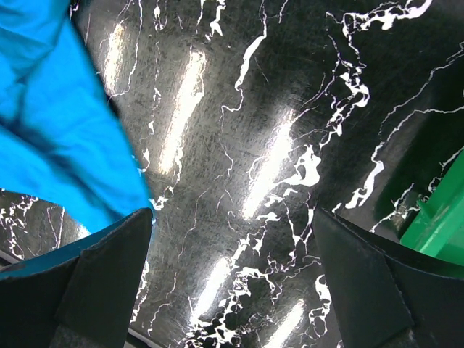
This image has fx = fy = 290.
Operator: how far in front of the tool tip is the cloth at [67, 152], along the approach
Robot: Around 0.152 m to go.
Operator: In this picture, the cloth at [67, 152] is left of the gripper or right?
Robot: left
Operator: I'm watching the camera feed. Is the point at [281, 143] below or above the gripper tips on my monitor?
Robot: In the picture, the point at [281, 143] is above the gripper tips.
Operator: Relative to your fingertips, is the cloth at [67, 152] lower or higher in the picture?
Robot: In the picture, the cloth at [67, 152] appears higher than the fingertips.
